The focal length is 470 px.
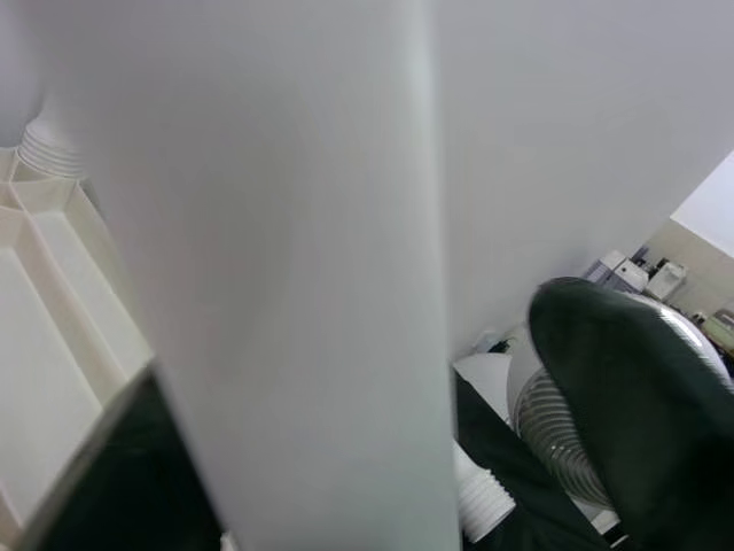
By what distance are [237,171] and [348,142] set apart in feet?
0.05

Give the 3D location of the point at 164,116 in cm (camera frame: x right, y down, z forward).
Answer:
(-2.4, -1.9, 5.3)

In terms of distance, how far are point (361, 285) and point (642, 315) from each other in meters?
0.04

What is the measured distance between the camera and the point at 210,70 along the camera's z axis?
55mm

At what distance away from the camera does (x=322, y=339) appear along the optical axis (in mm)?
66

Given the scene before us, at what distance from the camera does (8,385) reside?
0.25 m

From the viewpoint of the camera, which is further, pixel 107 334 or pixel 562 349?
pixel 107 334

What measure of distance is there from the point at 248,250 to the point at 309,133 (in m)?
0.02

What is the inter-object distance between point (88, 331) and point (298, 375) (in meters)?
0.29

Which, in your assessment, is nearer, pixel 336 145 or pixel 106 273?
pixel 336 145

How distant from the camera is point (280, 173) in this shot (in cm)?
5.8

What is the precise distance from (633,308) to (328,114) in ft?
0.19

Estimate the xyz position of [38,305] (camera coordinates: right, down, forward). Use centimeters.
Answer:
(-22.1, 1.8, 30.4)

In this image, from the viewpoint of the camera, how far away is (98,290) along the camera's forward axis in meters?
0.33

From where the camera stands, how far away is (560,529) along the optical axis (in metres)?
0.47

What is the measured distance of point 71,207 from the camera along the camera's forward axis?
1.193ft

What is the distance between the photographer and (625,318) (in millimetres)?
74

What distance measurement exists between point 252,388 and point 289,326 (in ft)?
0.04

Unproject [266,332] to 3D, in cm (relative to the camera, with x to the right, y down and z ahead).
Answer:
(-1.5, 0.8, 6.7)

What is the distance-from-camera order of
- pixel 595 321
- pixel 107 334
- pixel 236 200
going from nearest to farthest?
pixel 236 200 → pixel 595 321 → pixel 107 334

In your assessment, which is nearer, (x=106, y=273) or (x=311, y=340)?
(x=311, y=340)

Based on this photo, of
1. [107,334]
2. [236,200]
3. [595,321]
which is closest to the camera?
[236,200]

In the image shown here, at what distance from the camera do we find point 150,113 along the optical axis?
0.05 m
